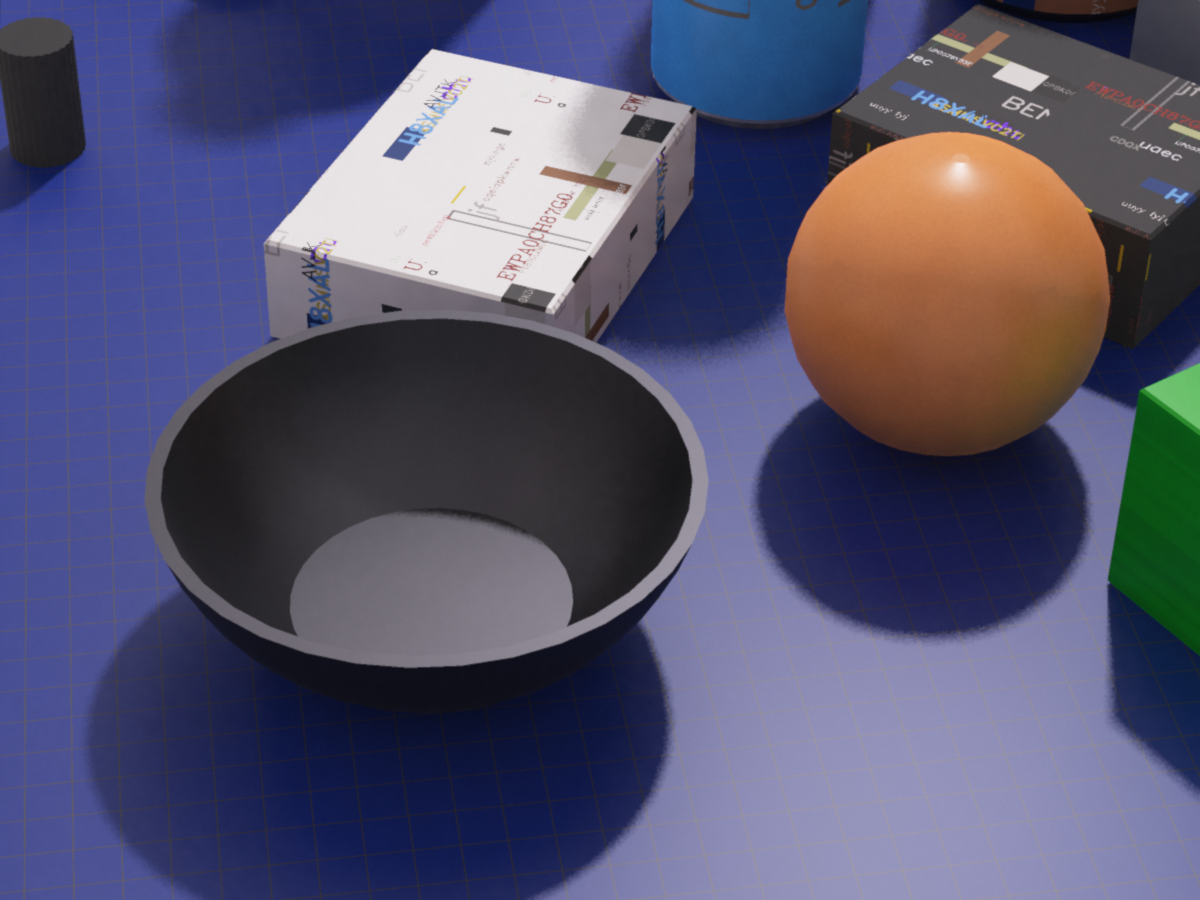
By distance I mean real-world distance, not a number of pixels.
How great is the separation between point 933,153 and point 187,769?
191mm

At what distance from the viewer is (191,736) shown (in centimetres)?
52.6

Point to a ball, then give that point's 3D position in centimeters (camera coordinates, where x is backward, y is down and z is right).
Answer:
(947,294), at (-54.9, -3.0, 6.8)

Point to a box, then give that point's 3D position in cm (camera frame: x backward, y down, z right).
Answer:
(487, 202), at (-62.0, -5.5, -2.5)

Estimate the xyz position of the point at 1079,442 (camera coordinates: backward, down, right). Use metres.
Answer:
(-0.599, -0.002, 0.102)

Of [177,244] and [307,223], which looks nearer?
[307,223]

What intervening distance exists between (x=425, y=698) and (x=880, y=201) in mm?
140

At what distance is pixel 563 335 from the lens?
566 millimetres

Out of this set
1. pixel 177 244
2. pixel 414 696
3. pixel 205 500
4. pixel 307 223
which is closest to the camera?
pixel 414 696

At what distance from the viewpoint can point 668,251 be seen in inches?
25.67

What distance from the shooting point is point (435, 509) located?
57.2 cm

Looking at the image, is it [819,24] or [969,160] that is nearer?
[969,160]

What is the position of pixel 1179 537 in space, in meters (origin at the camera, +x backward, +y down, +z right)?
(-0.538, 0.017, 0.111)

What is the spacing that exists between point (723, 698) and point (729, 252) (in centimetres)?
14.9

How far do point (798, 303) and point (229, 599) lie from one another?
13.0 centimetres

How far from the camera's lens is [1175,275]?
2.057 ft

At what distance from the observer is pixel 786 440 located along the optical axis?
0.598m

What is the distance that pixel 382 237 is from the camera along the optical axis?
0.608 meters

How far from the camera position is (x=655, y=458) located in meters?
0.550
